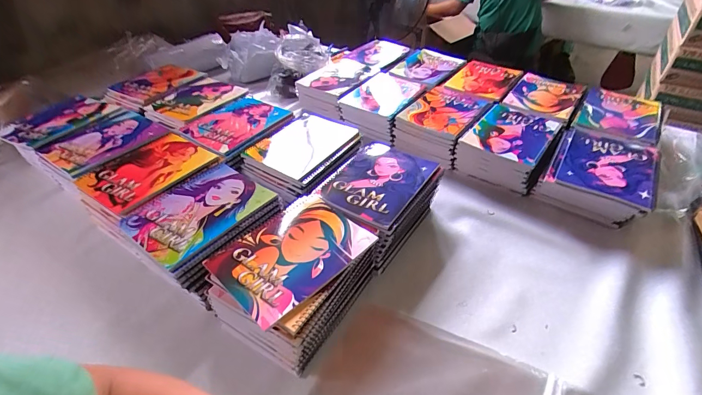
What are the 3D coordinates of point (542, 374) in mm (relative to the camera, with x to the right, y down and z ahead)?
(245, 226, 450)

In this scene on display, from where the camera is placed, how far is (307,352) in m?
0.445

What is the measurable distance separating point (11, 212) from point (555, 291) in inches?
38.83

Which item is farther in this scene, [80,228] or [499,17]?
[499,17]

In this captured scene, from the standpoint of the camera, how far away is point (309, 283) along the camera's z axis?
455mm

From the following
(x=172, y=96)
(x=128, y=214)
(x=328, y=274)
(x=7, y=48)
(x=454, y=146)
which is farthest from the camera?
(x=7, y=48)

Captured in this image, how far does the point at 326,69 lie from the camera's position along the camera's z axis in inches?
40.12

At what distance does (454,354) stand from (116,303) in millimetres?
510

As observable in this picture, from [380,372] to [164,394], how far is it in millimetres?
268

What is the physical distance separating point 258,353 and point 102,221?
15.98 inches

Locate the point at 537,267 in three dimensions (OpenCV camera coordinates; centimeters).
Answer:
(30.8, 11.5, 58.4)

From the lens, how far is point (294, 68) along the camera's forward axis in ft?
3.250

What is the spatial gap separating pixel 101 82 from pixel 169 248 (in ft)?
2.691

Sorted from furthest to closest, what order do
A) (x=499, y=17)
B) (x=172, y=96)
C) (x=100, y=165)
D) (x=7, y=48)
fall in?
1. (x=499, y=17)
2. (x=7, y=48)
3. (x=172, y=96)
4. (x=100, y=165)

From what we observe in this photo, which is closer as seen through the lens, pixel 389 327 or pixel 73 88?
pixel 389 327

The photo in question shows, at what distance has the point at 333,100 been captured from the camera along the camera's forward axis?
2.931 feet

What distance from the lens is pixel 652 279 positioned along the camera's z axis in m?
0.550

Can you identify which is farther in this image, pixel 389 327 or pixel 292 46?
pixel 292 46

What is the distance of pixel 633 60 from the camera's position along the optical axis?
1993 millimetres

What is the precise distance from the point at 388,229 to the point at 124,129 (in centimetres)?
60.1

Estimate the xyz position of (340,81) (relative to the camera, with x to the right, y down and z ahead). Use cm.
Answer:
(-2.8, -30.4, 92.7)

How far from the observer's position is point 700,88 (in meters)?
1.260

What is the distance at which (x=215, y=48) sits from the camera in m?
1.142
